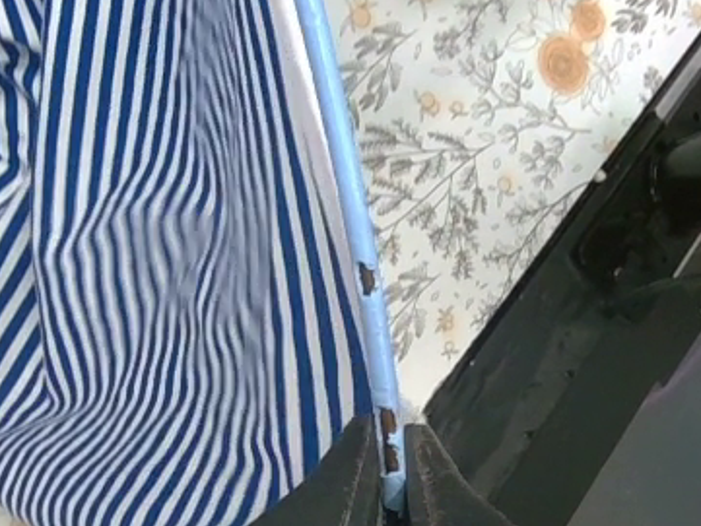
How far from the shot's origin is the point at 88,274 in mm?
351

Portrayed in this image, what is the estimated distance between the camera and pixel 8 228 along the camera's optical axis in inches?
13.91

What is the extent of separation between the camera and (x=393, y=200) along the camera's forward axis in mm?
445

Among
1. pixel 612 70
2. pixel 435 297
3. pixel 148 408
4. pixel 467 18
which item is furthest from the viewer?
pixel 612 70

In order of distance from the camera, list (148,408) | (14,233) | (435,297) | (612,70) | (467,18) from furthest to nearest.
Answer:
(612,70)
(467,18)
(435,297)
(14,233)
(148,408)

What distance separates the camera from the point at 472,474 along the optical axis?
438 mm

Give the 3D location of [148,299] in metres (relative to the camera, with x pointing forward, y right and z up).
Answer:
(0.345, -0.089, -0.017)

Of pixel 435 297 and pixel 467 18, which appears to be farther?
pixel 467 18

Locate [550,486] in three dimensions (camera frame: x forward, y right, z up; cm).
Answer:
(45.7, 12.5, -13.9)

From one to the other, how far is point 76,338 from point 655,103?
411 millimetres

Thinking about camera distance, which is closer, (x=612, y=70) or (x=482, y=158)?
(x=482, y=158)

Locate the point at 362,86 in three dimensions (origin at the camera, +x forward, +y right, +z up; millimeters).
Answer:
(448, 7, 100)

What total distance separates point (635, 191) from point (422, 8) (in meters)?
0.183

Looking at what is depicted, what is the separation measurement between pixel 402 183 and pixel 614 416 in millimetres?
206

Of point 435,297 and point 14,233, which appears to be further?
point 435,297

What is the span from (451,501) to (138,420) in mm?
248

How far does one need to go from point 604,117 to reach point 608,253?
0.307ft

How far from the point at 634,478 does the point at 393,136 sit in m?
0.272

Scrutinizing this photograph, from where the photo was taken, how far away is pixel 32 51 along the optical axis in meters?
0.367

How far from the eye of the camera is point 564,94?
0.502 metres

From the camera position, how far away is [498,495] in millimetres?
442

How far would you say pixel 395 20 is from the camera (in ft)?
1.516

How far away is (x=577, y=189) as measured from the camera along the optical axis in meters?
0.496
